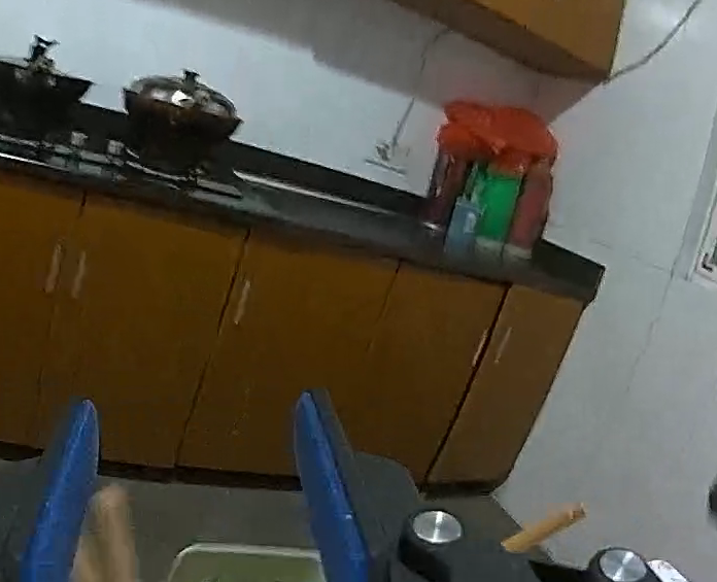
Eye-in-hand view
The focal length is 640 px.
Q1. Tell me the distance from the camera to point (259,95). Reply in plain English.
A1. The z-distance from the camera to point (259,95) is 1.90 metres.

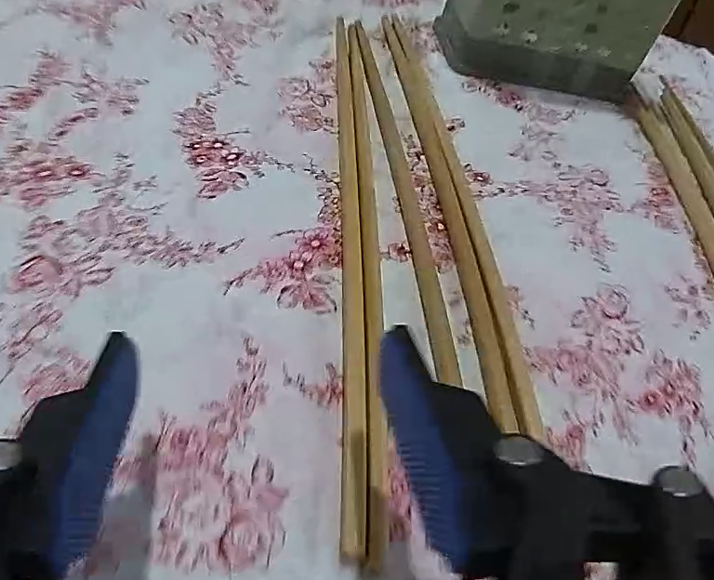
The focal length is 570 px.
Q2. Tell me the distance from the camera to point (176,433). Reply in plain English.
A2. The z-distance from the camera to point (176,433) is 0.16 metres.

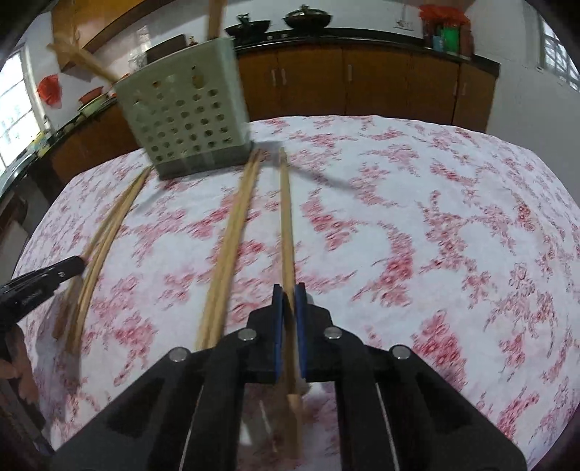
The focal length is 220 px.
Q3. Tell me the distance from the camera to point (384,295). Reply in plain English.
A3. The z-distance from the camera to point (384,295) is 0.12 metres.

